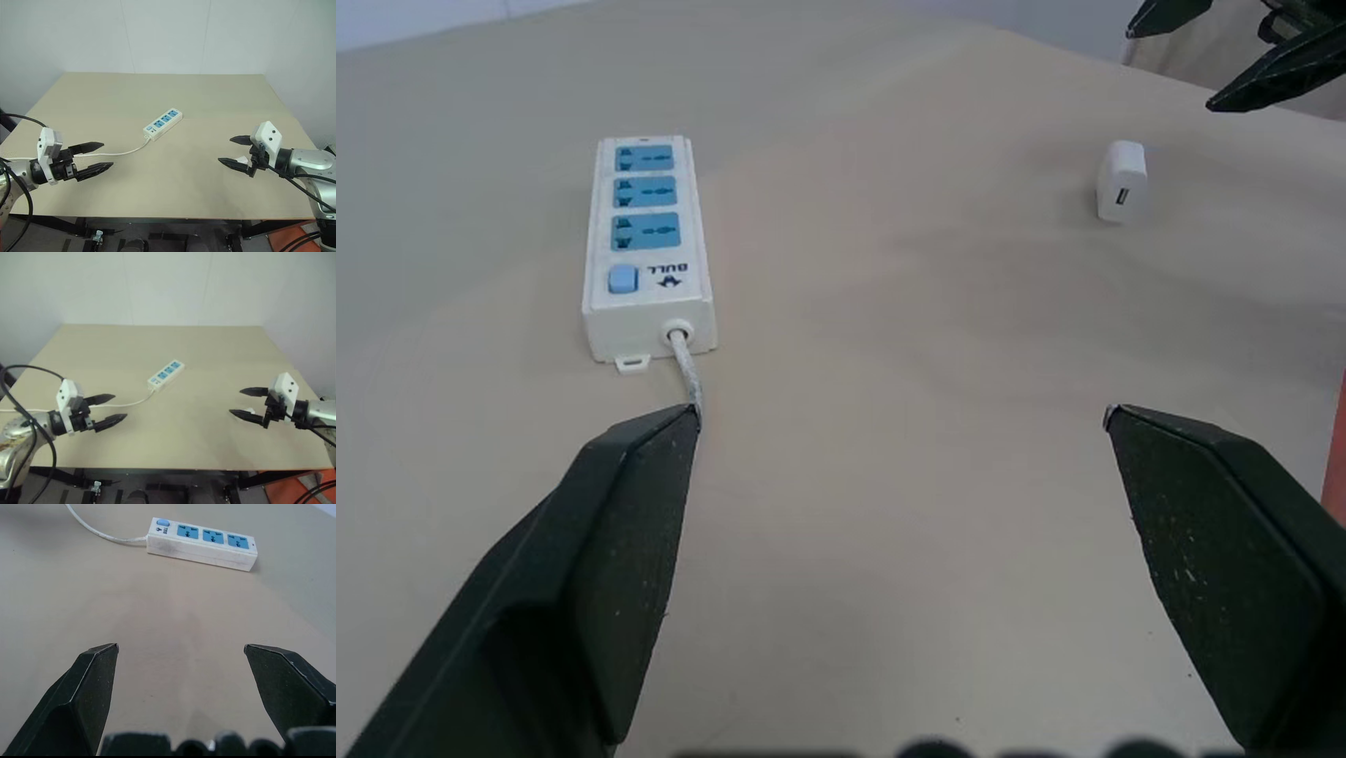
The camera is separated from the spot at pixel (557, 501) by 6.6 centimetres.
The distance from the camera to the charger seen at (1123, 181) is 39.5 centimetres.
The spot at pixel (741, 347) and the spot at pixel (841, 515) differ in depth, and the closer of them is the spot at pixel (841, 515).
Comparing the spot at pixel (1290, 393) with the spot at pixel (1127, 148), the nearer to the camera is the spot at pixel (1290, 393).
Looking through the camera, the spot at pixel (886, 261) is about 35.9 centimetres away.
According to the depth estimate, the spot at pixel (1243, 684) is 6.8 centimetres from the camera.
